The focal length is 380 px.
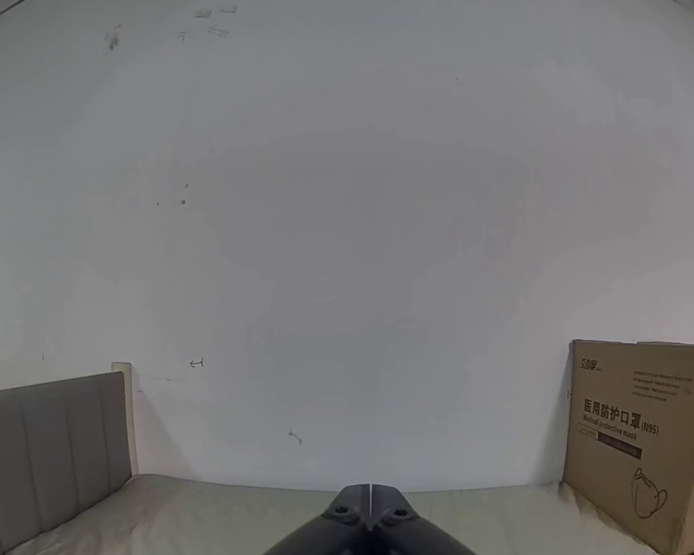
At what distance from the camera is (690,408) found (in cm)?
54.6

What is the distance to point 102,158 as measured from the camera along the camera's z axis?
127.7cm

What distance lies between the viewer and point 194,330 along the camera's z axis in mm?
1167

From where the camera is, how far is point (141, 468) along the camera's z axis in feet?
3.592

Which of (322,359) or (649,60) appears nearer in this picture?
(322,359)

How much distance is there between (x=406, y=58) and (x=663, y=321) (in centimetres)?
141.2

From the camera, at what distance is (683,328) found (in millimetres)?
1107

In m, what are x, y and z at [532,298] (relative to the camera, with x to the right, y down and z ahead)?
(0.609, 0.057, 1.148)

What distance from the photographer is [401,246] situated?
3.885 feet

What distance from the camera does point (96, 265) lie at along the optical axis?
47.73 inches

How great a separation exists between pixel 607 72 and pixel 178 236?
186.9 cm

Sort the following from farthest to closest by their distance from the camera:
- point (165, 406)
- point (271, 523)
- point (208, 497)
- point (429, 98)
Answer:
1. point (429, 98)
2. point (165, 406)
3. point (208, 497)
4. point (271, 523)

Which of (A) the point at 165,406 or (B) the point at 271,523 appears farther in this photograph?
(A) the point at 165,406

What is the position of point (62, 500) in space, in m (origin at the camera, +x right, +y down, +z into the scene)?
(-0.749, 0.533, 0.676)

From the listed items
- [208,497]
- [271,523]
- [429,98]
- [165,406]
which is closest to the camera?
[271,523]

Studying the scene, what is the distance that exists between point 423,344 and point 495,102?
0.928 m

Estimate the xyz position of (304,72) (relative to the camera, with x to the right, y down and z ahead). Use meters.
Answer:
(-0.165, -0.765, 1.291)

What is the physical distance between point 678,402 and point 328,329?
97.6 centimetres

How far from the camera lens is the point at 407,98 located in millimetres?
1260

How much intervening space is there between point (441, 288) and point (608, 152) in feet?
2.974

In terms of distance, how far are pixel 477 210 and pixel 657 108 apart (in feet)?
3.715

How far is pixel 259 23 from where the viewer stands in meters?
1.343

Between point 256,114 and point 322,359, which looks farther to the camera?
point 256,114
